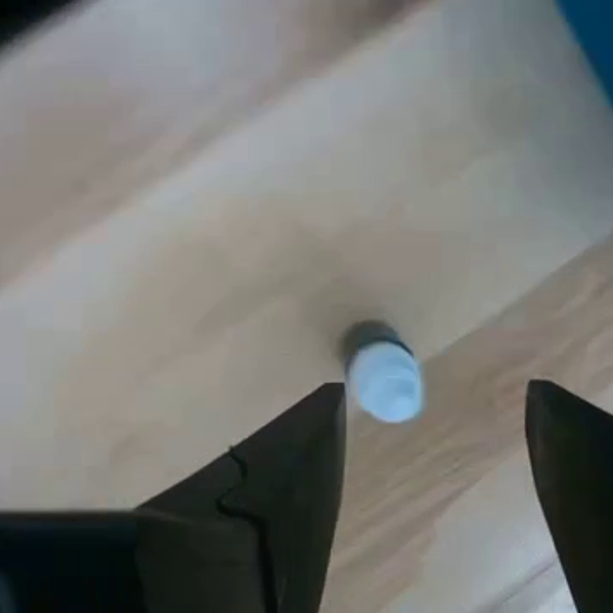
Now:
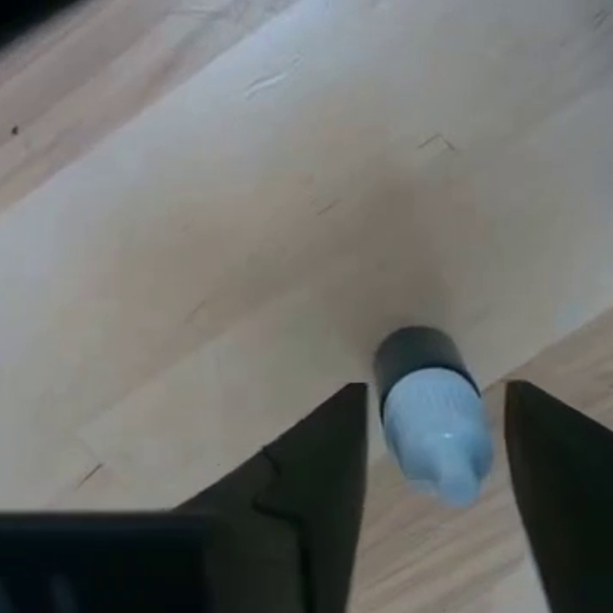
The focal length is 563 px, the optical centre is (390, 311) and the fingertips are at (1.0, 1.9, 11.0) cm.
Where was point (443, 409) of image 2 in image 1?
[389, 365]
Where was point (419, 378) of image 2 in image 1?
[375, 345]
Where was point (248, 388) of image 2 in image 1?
[246, 371]
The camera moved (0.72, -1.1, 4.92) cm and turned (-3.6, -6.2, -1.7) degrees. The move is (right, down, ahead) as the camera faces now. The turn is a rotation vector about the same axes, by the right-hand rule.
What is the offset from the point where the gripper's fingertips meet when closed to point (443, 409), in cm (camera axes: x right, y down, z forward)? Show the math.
In image 1: (389, 365)
Lens distortion: small
With the camera's turn undone = (389, 365) rotated by (3.6, 6.2, 1.7) degrees = (449, 330)
Parallax in y = 330 - 409 = -79 px
Pixels from centre = 330 - 311 = 19 px
Depth = (focal length * move down - pixels from centre * move ahead) / parallax = (563 * (-1.1) - 19 * 4.92) / (-79) = (-619.3 - 93.48) / (-79) = -712.78 / (-79) = 9.0 cm
Right of the camera = (x - centre x) * depth / focal length = (443 - 390) * 9.0 / 563 = 0.8 cm
Down from the camera = (y - centre y) * depth / focal length = (409 - 311) * 9.0 / 563 = 1.6 cm
From the fingertips = (right, down, depth) - fingertips = (0.8, 1.6, 9.0) - (1.0, 1.9, 11.0) = (-0.2, -0.3, -2.0) cm
Between the fingers? yes
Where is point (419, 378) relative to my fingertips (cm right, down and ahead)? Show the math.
In image 1: (375, 345)
Lens distortion: small
With the camera's turn undone = (375, 345) rotated by (3.6, 6.2, 1.7) degrees = (436, 310)
Parallax in y = 310 - 378 = -68 px
Pixels from centre = 310 - 311 = -1 px
Depth = (focal length * move down - pixels from centre * move ahead) / parallax = (563 * (-1.1) - (-1) * 4.92) / (-68) = (-619.3 - (-4.92)) / (-68) = -614.38 / (-68) = 9.0 cm
Right of the camera = (x - centre x) * depth / focal length = (419 - 390) * 9.0 / 563 = 0.5 cm
Down from the camera = (y - centre y) * depth / focal length = (378 - 311) * 9.0 / 563 = 1.1 cm
From the fingertips = (right, down, depth) - fingertips = (0.5, 1.1, 9.0) - (1.0, 1.9, 11.0) = (-0.5, -0.8, -2.0) cm
Between the fingers? maybe
